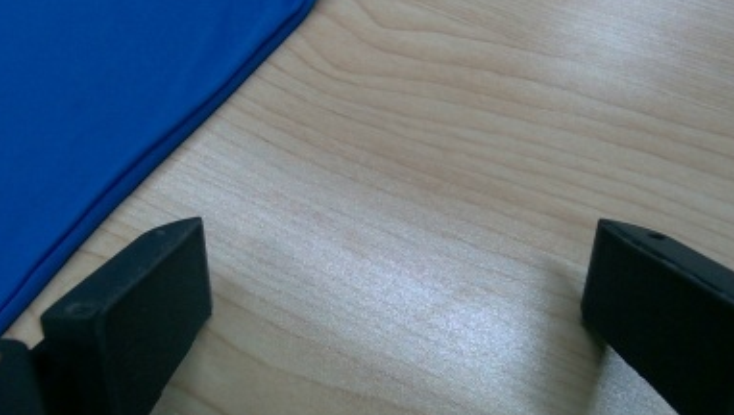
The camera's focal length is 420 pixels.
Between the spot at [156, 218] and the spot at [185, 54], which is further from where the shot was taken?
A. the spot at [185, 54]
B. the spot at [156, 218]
A
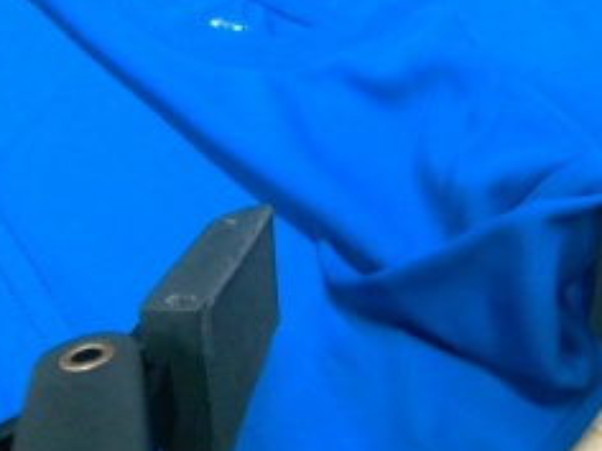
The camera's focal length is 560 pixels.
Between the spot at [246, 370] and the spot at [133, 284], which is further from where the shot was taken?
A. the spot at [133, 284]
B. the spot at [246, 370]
A
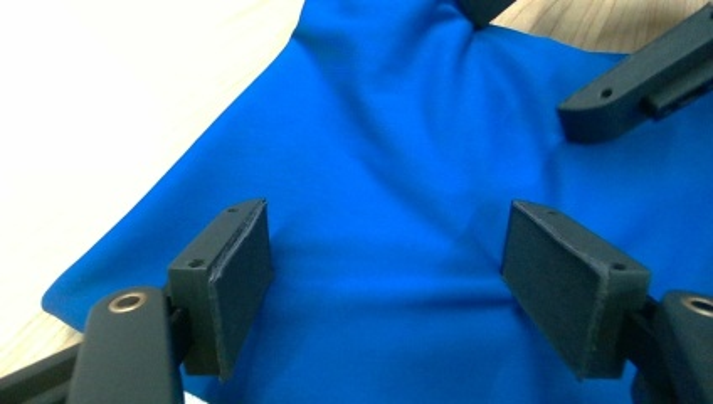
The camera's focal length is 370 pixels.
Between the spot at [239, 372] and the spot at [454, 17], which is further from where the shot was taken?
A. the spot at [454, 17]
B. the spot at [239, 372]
A
